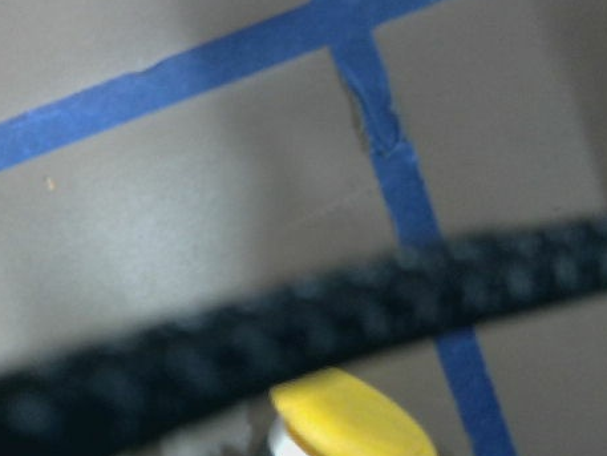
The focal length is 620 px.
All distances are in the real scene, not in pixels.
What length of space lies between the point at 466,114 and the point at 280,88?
4.3 cm

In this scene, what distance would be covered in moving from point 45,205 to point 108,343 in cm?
3.6

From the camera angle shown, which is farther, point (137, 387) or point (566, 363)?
point (566, 363)

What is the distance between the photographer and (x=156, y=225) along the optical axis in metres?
0.144

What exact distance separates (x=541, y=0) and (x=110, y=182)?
10.5cm

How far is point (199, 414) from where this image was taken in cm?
14.9

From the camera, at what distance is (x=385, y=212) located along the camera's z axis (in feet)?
0.477

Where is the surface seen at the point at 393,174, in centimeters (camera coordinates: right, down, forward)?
(2.1, -1.2, 14.5)

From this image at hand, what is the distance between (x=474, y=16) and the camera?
0.466 ft

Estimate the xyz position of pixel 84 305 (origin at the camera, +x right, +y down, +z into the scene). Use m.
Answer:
(-0.053, 0.019, 0.145)

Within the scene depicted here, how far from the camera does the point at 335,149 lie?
0.144 metres

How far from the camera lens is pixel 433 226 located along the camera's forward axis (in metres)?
0.146

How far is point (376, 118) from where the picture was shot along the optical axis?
0.143 metres

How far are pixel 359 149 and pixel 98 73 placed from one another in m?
0.062

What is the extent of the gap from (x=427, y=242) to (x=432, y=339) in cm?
2.4

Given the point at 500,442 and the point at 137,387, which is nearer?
the point at 137,387

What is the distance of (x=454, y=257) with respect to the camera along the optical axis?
14.7cm

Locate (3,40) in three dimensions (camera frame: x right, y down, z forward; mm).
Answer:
(-68, -43, 139)

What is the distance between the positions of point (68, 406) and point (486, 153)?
10.7cm

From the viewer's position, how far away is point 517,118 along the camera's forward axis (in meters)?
0.145
